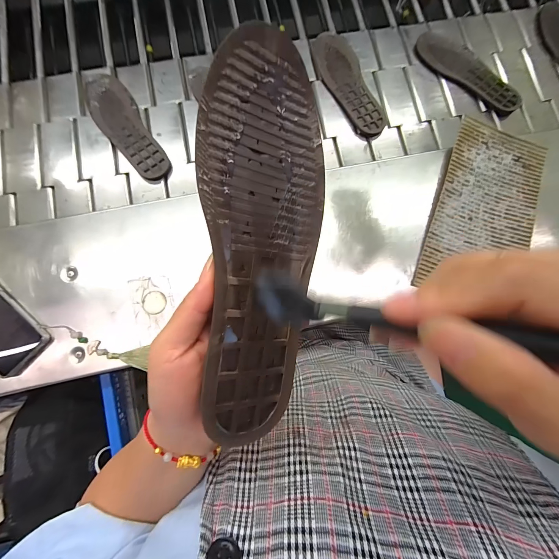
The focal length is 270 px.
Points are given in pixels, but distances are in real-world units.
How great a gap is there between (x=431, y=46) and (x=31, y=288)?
0.84 meters

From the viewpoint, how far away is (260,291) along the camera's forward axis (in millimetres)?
165

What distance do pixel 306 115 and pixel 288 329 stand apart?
134mm

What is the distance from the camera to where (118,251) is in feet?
1.44

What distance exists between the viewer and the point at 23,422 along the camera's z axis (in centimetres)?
43.1

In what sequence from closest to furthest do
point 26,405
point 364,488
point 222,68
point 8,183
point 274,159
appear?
point 222,68
point 274,159
point 364,488
point 26,405
point 8,183

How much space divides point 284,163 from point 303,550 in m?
0.22

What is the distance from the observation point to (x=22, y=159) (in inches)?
19.54

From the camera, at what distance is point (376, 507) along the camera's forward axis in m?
0.17

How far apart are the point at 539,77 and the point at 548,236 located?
0.35 meters

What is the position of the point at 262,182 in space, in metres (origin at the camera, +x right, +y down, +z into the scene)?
(-0.010, -0.056, 0.159)

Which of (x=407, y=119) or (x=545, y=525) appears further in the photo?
(x=407, y=119)

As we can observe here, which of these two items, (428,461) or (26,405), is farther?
(26,405)

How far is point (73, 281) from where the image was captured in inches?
16.41

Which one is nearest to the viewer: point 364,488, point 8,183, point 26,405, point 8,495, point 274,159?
point 274,159

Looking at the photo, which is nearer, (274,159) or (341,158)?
(274,159)

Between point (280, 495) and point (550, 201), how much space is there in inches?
26.49

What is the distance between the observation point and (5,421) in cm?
43.2

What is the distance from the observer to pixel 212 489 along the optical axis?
197 millimetres

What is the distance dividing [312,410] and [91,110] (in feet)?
2.07

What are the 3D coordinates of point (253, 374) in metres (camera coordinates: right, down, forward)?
(-0.016, 0.060, 0.172)

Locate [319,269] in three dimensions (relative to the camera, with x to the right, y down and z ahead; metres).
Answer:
(0.063, -0.017, 0.434)

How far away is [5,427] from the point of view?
0.43 m
